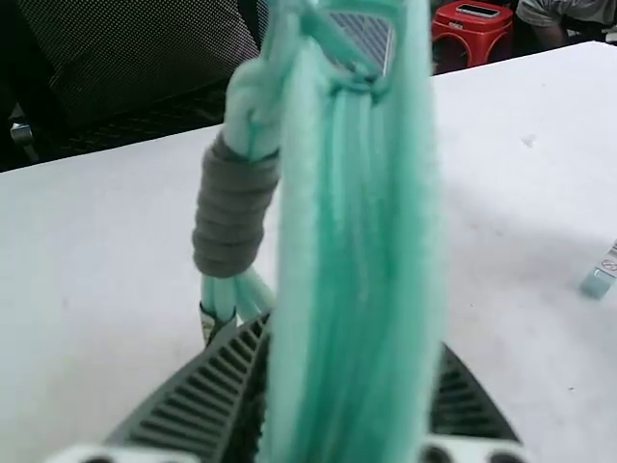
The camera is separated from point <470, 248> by 302 millimetres.
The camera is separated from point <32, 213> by 355 millimetres.
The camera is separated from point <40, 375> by 243 millimetres.
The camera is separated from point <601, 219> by 313 millimetres.
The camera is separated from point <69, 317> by 272 millimetres.
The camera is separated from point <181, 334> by 255 millimetres.
